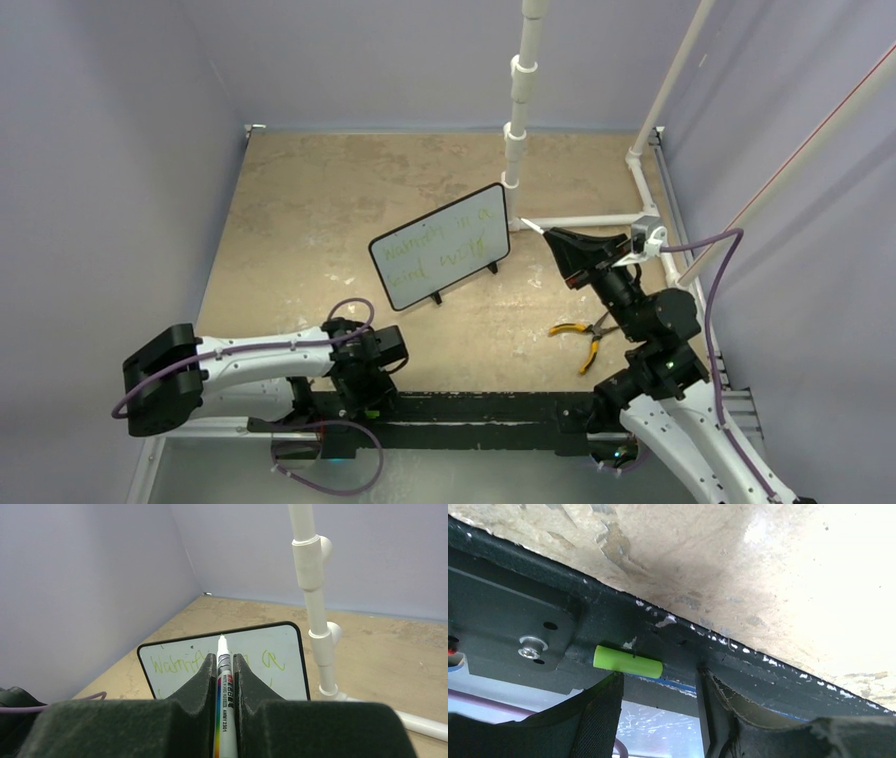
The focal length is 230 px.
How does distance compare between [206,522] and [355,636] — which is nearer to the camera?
[355,636]

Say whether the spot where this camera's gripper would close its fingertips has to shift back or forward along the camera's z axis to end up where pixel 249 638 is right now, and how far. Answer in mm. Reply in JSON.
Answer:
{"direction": "forward", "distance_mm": 220}

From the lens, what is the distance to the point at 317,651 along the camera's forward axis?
365mm

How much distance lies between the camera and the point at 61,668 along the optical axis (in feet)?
2.338

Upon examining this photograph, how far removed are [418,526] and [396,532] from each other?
3.8 cm

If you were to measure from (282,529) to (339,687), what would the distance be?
1.535 ft

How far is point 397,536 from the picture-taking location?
0.517 m

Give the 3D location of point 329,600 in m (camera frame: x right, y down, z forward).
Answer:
(0.316, -0.104, 0.717)

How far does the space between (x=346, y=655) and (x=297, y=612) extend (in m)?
0.235

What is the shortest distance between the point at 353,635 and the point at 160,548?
743 mm

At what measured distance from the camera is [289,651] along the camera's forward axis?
360 mm

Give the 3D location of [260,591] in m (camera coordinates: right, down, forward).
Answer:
(0.120, -0.163, 0.866)

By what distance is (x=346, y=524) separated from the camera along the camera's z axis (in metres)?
0.561

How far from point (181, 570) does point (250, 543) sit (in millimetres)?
353

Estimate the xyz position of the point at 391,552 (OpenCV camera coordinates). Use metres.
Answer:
(0.391, -0.195, 0.541)

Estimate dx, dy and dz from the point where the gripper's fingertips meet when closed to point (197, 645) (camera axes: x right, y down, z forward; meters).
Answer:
(-0.050, -0.006, 0.248)

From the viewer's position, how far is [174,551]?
94.4cm

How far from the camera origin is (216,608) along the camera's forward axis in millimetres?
922

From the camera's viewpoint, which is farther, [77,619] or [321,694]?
[77,619]

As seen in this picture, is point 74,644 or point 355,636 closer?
point 355,636

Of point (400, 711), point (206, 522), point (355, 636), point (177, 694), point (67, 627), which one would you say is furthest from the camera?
point (206, 522)

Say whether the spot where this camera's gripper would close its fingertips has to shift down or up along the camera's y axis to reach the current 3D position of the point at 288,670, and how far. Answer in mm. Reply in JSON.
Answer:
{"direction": "down", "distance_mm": 33}

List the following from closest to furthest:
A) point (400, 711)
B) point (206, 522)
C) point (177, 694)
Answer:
point (177, 694)
point (400, 711)
point (206, 522)

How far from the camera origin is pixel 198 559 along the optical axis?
975mm

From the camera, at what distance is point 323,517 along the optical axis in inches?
23.05

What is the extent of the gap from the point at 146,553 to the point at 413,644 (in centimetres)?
86.5

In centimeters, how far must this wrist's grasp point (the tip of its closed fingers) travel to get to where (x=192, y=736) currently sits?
9.5
